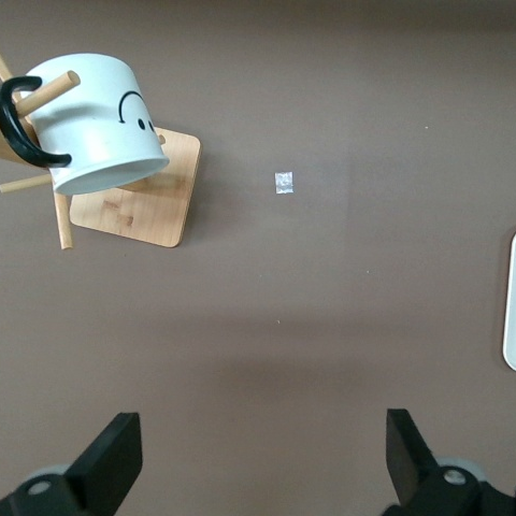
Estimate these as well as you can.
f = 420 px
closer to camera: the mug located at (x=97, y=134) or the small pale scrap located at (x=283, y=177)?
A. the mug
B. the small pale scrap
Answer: A.
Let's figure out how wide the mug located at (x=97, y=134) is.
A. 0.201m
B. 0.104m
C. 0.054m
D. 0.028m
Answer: B.
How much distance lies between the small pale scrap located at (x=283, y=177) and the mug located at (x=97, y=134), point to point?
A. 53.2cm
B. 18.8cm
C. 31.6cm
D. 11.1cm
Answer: C.
